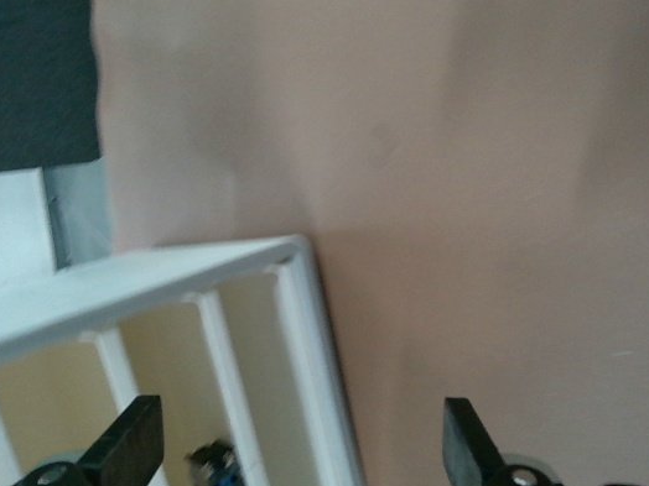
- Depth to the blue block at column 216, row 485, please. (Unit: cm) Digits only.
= 36.7
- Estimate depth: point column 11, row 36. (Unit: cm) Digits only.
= 79.0
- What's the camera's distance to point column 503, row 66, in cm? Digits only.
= 23.5
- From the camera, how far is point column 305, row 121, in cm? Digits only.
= 35.6
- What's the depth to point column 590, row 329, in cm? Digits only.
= 23.2
